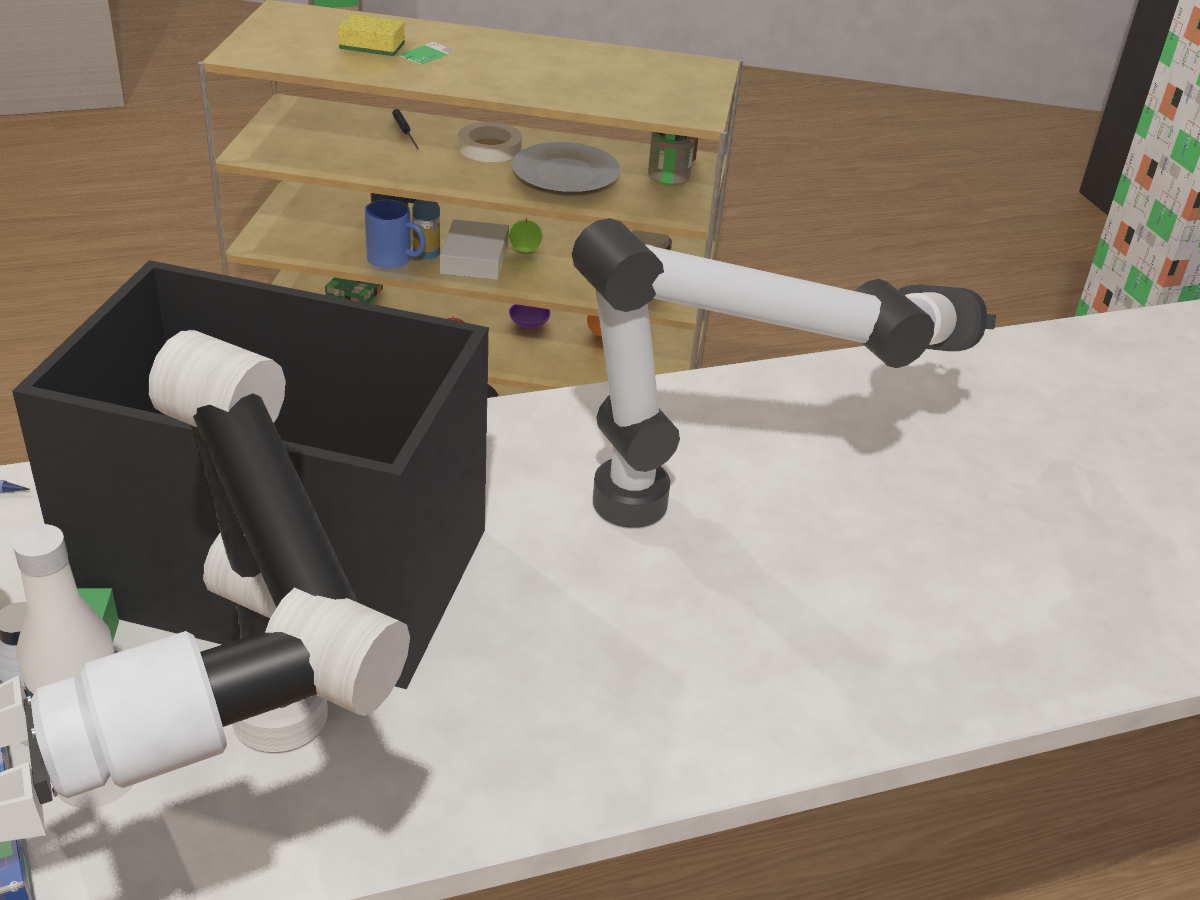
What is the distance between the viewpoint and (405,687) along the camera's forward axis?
3.570ft

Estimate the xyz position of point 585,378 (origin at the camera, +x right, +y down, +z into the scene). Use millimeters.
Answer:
(-27, -132, 2531)

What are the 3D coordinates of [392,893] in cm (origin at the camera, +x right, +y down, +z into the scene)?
(-14.4, 30.8, 95.1)

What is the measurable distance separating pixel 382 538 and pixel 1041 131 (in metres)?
3.488

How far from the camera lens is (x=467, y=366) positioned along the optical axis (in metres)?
1.069

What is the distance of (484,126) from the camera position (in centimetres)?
246.8

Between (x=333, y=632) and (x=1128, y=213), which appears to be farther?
(x=1128, y=213)

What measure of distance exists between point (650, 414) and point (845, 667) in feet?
0.892

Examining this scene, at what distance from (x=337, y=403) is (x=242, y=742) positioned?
11.94 inches

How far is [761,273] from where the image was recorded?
112.5 cm

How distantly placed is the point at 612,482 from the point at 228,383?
50.8 cm

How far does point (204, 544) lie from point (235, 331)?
0.209m

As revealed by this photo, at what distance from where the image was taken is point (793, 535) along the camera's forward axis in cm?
126.7

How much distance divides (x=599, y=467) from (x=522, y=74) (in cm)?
119.7

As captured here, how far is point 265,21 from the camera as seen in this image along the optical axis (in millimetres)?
2384

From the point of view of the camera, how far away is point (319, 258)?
8.070 ft

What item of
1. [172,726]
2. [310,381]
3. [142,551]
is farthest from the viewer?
[310,381]

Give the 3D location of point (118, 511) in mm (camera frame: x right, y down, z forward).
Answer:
(-369, 47, 1049)

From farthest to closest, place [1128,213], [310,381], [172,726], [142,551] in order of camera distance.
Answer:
[1128,213], [310,381], [142,551], [172,726]

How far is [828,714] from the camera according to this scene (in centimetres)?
109.8

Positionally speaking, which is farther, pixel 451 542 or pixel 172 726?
pixel 451 542

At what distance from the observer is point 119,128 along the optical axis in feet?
11.904
